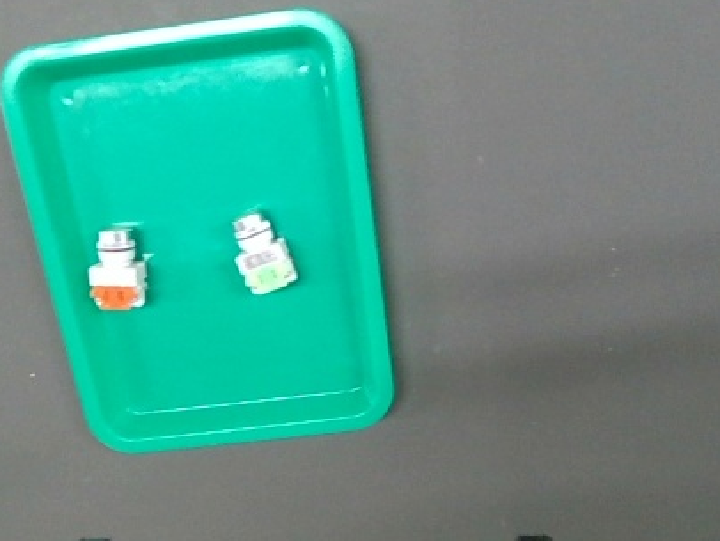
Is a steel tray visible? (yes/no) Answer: no
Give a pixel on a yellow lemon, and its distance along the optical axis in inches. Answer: yellow lemon not found
